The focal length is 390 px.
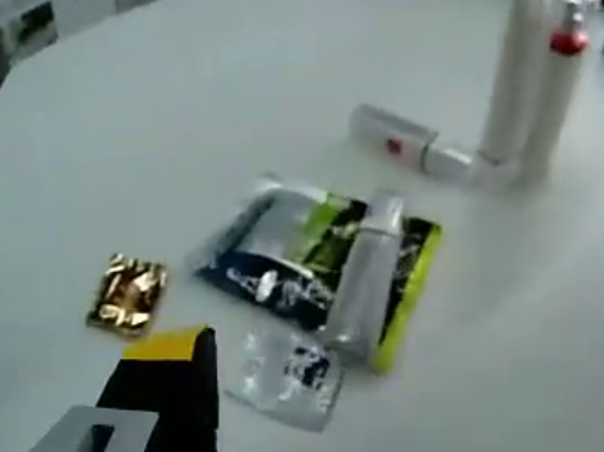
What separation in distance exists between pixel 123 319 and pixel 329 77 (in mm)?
351

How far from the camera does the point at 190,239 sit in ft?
0.990

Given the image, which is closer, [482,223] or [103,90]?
[482,223]

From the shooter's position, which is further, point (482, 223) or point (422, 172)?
point (422, 172)

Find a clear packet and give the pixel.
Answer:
(285,374)

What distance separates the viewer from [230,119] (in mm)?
406

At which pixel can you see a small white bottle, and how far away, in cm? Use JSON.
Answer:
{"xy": [413, 141], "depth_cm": 30.7}

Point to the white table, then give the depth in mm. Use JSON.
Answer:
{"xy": [166, 101], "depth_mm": 454}

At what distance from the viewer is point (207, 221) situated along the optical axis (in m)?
0.312

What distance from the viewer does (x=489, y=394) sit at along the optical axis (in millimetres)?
189

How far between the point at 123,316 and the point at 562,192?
1.208 feet

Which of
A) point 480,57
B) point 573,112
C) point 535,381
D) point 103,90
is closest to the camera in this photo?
point 535,381

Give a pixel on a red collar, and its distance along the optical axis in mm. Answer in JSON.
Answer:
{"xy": [570, 42], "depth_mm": 204}

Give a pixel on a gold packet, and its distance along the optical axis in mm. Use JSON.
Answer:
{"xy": [130, 292], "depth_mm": 273}

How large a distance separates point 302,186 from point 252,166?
0.182ft

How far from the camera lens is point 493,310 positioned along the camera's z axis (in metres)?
0.223

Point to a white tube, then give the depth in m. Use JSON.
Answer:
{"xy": [517, 64], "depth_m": 0.202}

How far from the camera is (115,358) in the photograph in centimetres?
24.1

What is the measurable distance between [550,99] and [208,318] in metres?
0.297

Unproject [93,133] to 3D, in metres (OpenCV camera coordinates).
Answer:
(-0.273, -0.099, 0.431)

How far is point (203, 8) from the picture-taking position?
720 mm

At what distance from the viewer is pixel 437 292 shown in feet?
0.790

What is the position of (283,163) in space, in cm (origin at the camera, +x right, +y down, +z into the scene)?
(-1.7, -5.6, 34.7)
